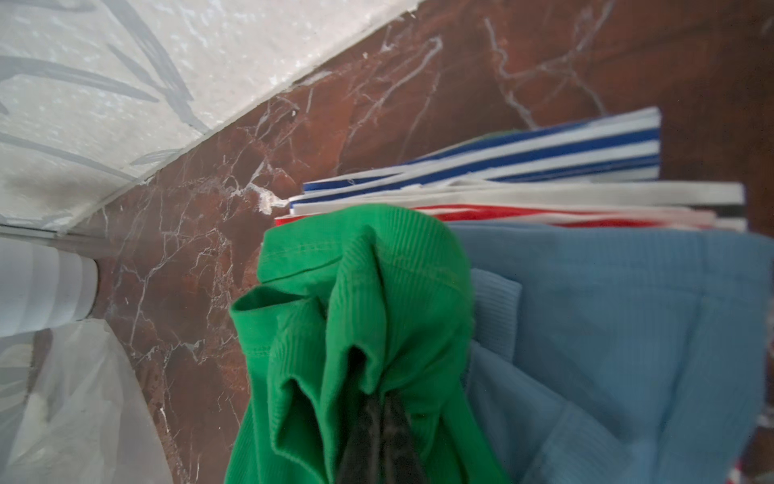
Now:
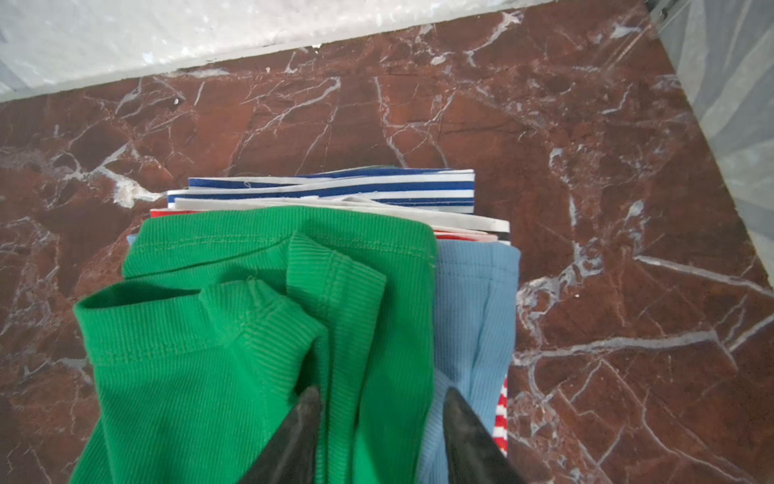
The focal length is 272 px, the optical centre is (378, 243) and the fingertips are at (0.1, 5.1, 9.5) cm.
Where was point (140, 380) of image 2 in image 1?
[272, 372]
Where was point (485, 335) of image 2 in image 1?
[689, 385]
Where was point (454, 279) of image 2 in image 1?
[620, 291]
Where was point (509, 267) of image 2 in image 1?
[747, 272]
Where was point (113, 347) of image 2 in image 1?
[253, 342]
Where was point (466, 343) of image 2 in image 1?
[646, 394]
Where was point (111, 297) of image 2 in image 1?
[253, 299]
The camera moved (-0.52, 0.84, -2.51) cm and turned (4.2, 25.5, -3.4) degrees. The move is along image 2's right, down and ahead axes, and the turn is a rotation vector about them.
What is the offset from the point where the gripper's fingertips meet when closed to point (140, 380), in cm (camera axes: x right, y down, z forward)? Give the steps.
Match in image 1: (272, 372)
Lens distortion: small
Corrected for the turn = (272, 372) rotated by (-4.2, -25.5, 3.4) degrees = (63, 440)
Shift in x = 63 − 140 = -77 px
Pixels from centre = 63 − 378 = -315 px
Depth = (focal length × move right − pixels from centre × move ahead) ÷ shift = (272 × (-0.52) − (-315) × (-2.51)) ÷ (-77) = (-141.44 − 790.65) ÷ (-77) = -932.09 ÷ (-77) = 12.1 cm
Right of the camera ≈ -10.6 cm
Down from the camera ≈ 5.7 cm
From the fingertips = (right, down, depth) − fingertips = (-10.6, 5.7, 12.1) − (0.1, 5.1, 9.5) = (-10.7, 0.6, 2.6) cm
Would closing now pinch that exact spot? no
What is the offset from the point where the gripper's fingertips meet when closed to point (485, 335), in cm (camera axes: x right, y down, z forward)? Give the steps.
Match in image 1: (689, 385)
Lens distortion: small
Corrected for the turn = (689, 385) rotated by (-4.2, -25.5, 3.4) degrees = (495, 377)
Shift in y = 377 − 335 = 42 px
Pixels from centre = 377 − 243 = 134 px
Depth = (focal length × move down − pixels from centre × move ahead) ÷ shift = (272 × 0.84 − 134 × (-2.51)) ÷ 42 = (228.48 − (-336.34)) ÷ 42 = 564.82 ÷ 42 = 13.4 cm
Right of the camera ≈ 5.3 cm
Down from the camera ≈ 4.2 cm
From the fingertips = (right, down, depth) − fingertips = (5.3, 4.2, 13.4) − (0.1, 5.1, 9.5) = (5.2, -0.9, 3.9) cm
Would closing now pinch that exact spot? no
